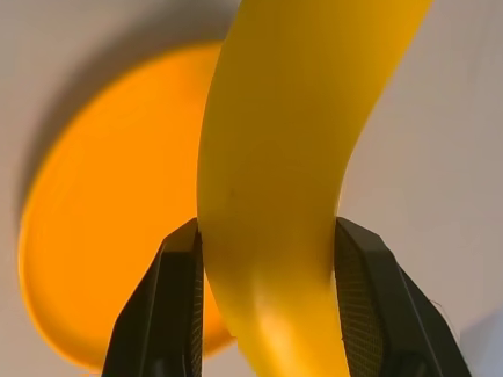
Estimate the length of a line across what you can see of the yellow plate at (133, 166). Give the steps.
Actual size ≈ 15.8 cm
Endpoints: (36, 325), (208, 44)
Apparent size = √((208 − 36)² + (325 − 44)²) = 329 px
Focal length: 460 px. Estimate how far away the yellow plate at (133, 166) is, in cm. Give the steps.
Depth = focal length × actual size ÷ apparent size = 460 × 15.8 ÷ 329 = 22.1 cm
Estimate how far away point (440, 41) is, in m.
0.313
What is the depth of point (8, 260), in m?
0.221
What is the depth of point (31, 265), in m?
0.211
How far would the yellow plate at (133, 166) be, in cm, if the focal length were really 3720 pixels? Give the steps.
Depth = focal length × actual size ÷ apparent size = 3720 × 15.8 ÷ 329 = 178.7 cm
